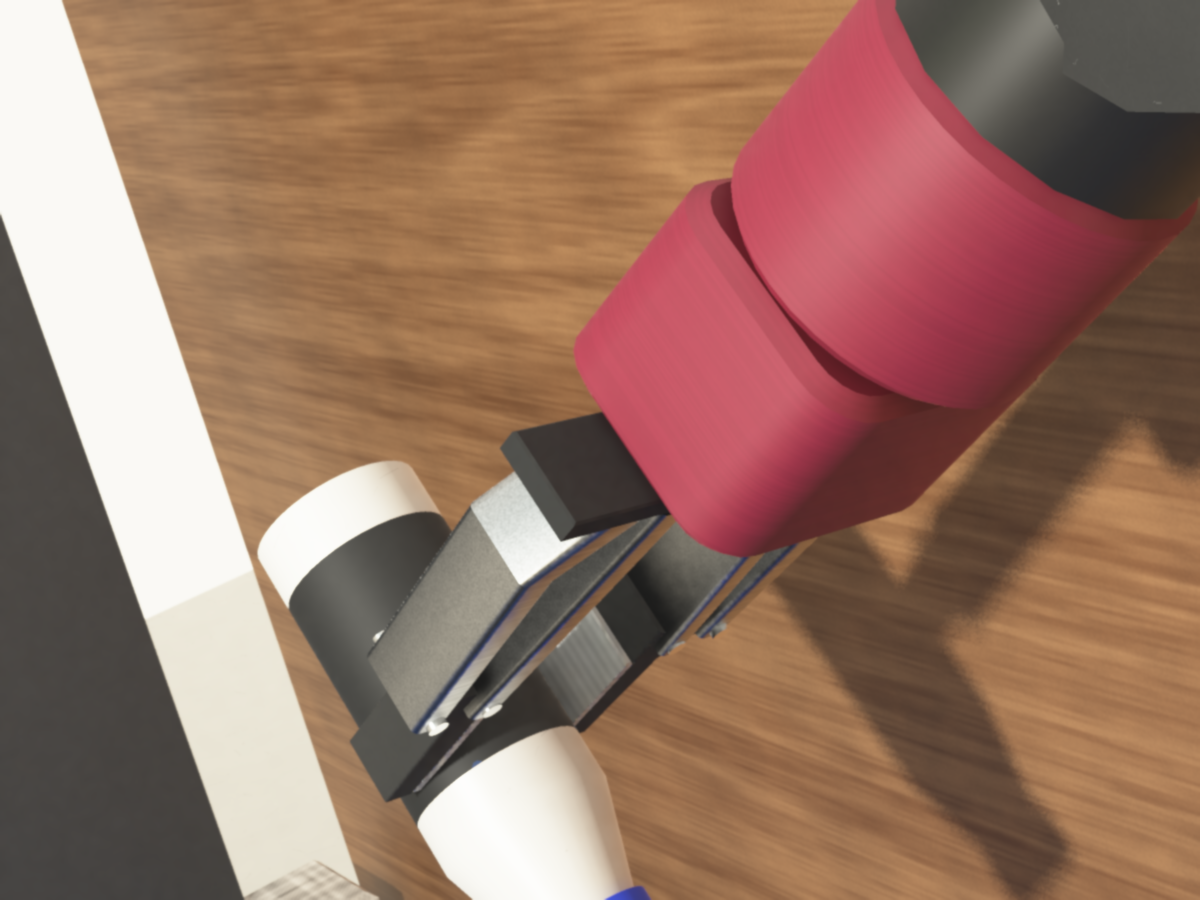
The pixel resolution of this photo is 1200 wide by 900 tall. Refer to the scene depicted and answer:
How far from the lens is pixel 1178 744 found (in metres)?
0.59

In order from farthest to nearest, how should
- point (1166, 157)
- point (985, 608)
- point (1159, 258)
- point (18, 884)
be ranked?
point (18, 884), point (985, 608), point (1159, 258), point (1166, 157)

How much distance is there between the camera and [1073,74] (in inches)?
14.25

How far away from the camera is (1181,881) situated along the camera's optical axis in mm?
616

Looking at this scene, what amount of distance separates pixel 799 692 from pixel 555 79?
0.21m

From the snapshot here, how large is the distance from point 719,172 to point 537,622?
23.2 centimetres

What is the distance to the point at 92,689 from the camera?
3.483 feet

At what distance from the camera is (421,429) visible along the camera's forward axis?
2.951ft

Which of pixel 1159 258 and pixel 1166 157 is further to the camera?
pixel 1159 258

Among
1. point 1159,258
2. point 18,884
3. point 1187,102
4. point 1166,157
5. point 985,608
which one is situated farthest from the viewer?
point 18,884

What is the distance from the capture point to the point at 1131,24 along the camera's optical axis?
13.68 inches

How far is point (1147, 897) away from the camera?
0.63m

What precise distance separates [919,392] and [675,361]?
0.149 ft

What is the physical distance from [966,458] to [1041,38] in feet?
0.88

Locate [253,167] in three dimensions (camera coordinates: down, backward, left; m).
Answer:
(-0.113, -0.934, 0.138)

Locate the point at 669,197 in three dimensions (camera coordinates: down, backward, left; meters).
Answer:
(-0.075, -0.692, -0.021)

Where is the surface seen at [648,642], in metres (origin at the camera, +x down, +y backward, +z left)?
(0.043, -0.525, -0.011)

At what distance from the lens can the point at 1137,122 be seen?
0.37 m

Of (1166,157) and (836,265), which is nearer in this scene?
(1166,157)

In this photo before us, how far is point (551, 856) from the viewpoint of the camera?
0.51 m

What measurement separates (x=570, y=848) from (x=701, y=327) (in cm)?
14.4

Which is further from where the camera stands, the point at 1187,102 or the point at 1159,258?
the point at 1159,258

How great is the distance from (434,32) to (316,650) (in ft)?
0.97
